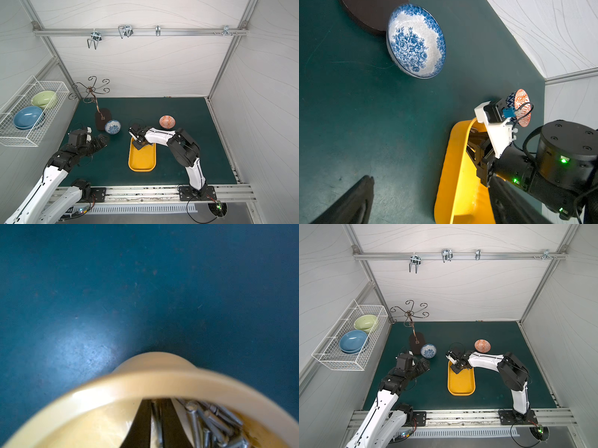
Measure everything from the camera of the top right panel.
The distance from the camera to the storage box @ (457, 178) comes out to 24.3 cm.
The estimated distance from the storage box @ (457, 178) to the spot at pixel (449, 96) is 16.8 cm.
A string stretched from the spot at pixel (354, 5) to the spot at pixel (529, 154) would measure 35.8 cm.
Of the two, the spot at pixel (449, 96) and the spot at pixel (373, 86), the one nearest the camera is the spot at pixel (373, 86).
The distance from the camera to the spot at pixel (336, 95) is 17.7 cm.
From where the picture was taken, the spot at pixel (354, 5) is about 18.4 cm away.
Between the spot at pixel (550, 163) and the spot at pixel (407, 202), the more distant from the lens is the spot at pixel (407, 202).
